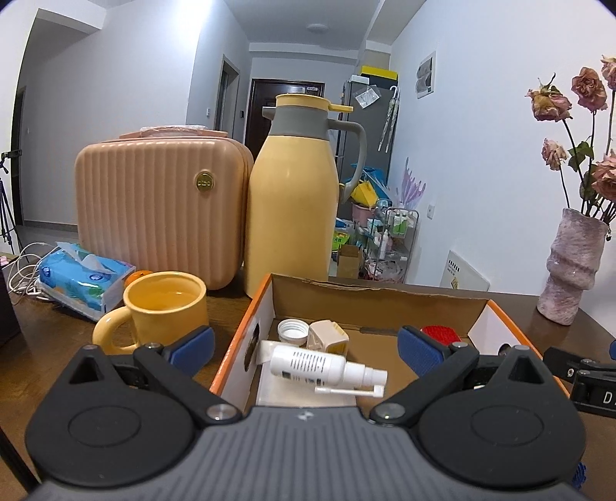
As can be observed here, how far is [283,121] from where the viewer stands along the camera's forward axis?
1.200ft

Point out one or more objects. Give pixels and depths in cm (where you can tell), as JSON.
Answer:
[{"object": "tissue pack", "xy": [83, 275], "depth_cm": 29.6}, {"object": "tall yellow flask", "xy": [292, 200], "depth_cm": 38.0}, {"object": "yellow mug", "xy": [161, 307]}, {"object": "peach ribbed case", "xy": [161, 204], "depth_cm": 37.0}, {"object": "orange-rimmed cardboard box", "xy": [245, 319], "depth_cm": 26.1}, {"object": "white cap", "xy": [292, 331], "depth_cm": 35.2}]

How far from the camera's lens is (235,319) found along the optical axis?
382 mm

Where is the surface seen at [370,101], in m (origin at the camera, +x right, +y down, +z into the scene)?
(0.638, -1.569, 2.546)

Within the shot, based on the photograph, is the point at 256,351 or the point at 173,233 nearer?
the point at 256,351

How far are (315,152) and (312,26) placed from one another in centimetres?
373.2

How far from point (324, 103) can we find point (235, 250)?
0.809 ft

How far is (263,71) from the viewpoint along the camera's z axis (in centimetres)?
384.9

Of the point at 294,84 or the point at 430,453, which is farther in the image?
the point at 294,84

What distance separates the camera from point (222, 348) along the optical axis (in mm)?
320

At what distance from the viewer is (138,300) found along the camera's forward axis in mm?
287

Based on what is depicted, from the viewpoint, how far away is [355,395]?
0.694 feet

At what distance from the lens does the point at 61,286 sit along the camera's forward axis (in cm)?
28.3

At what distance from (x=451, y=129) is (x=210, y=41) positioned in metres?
2.452

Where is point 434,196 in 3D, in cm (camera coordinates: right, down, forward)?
(81.6, -39.3, 169.9)

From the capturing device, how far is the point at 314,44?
3.456 metres

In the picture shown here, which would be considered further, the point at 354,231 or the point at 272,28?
the point at 272,28

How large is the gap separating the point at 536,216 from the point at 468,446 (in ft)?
3.572
